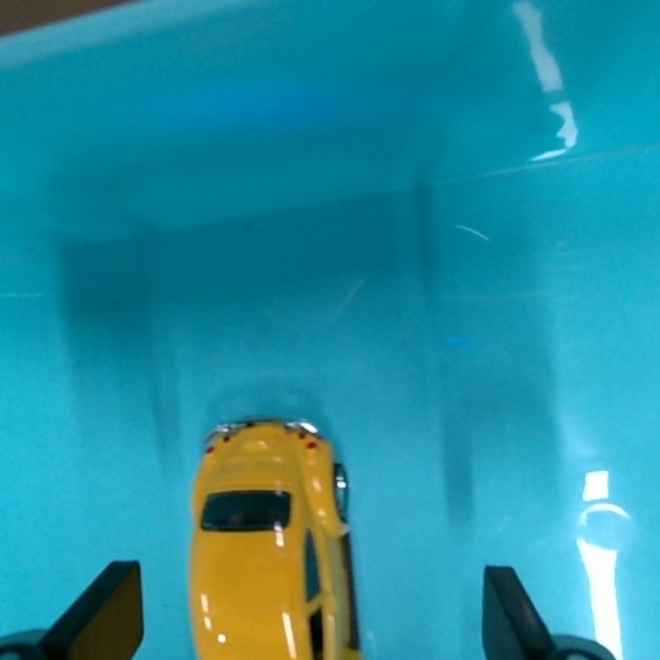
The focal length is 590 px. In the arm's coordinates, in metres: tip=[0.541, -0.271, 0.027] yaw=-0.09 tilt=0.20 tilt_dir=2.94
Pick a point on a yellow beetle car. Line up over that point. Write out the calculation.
Yellow beetle car: at (273, 606)
Where the gripper would land: (327, 561)
Gap right in the image ~ -0.012 m
Gap up in the image ~ -0.007 m
Image right, in the arm's axes = (cos(yaw), sin(yaw)) = (cos(-0.09), sin(-0.09)) = (0.996, -0.090)
Image up, in the arm's axes = (-sin(yaw), cos(yaw)) = (0.090, 0.996)
Move = gap right * image right + gap up * image up = -0.012 * (0.996, -0.090) + (-0.007) * (0.090, 0.996) = (-0.013, -0.006) m
Target = tip + move = (0.541, -0.271) + (-0.013, -0.006) = (0.528, -0.277) m
Distance to move = sqrt((-0.013)**2 + (-0.006)**2) = 0.014 m
Lined up before moving (within 0.02 m)? 0.014 < 0.02, so yes
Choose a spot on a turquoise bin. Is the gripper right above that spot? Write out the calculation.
Turquoise bin: at (512, 242)
Where the gripper would land: (327, 561)
Gap right in the image ~ 0.054 m
Gap up in the image ~ 0.094 m
Image right, in the arm's axes = (cos(yaw), sin(yaw)) = (cos(-0.09), sin(-0.09)) = (0.996, -0.090)
Image up, in the arm's axes = (-sin(yaw), cos(yaw)) = (0.090, 0.996)
Move = gap right * image right + gap up * image up = 0.054 * (0.996, -0.090) + 0.094 * (0.090, 0.996) = (0.062, 0.089) m
Target = tip + move = (0.541, -0.271) + (0.062, 0.089) = (0.603, -0.182) m
Distance to move = sqrt(0.062**2 + 0.089**2) = 0.108 m
Lined up (within 0.02 m)? 0.108 >= 0.02, so no
